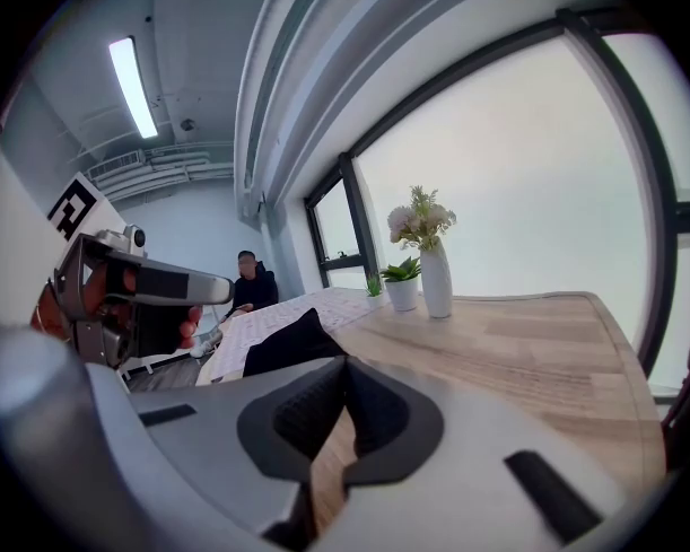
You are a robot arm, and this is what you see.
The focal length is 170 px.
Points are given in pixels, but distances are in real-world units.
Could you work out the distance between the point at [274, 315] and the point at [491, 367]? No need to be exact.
about 34 inches
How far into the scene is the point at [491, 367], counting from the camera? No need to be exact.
about 7 inches
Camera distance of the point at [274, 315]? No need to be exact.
about 33 inches
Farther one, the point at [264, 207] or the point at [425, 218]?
the point at [264, 207]
